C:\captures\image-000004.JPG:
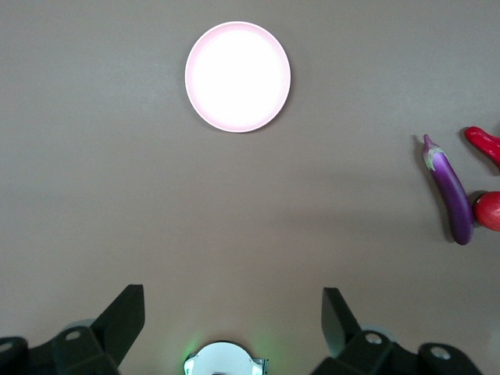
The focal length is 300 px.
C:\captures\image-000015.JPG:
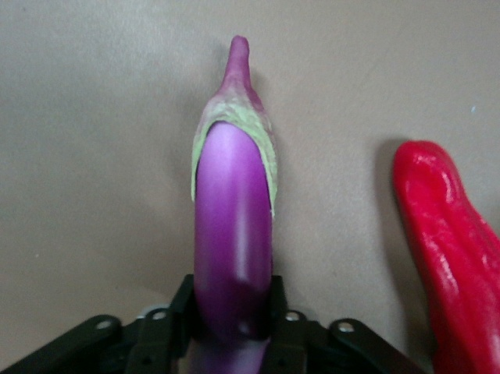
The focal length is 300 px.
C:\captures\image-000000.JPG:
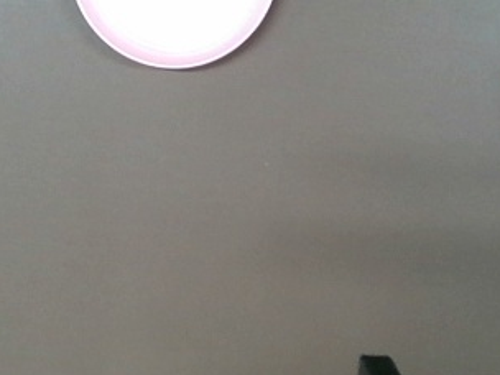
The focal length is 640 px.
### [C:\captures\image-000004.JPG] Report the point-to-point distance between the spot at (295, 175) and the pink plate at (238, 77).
approx 225 millimeters

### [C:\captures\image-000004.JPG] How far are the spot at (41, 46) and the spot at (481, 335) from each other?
Around 1138 millimeters.

